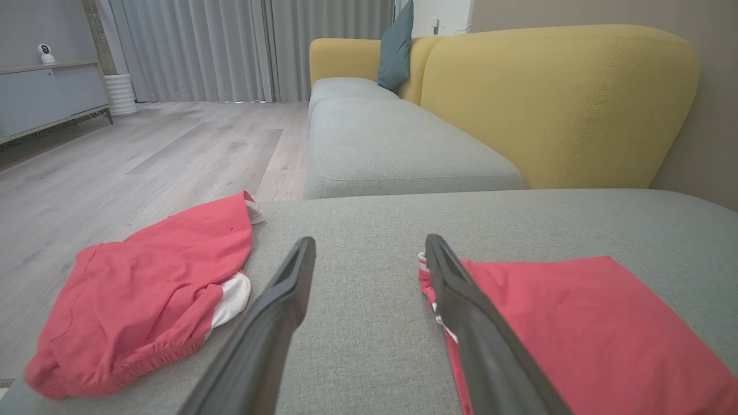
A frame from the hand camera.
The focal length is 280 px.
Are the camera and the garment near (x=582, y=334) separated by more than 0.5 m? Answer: no
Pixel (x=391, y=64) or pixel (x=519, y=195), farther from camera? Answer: pixel (x=391, y=64)
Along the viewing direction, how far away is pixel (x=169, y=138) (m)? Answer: 2.03 m
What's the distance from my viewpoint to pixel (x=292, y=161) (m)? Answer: 1.69 m
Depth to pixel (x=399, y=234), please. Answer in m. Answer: 0.37 m
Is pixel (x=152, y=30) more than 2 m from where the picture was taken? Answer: yes
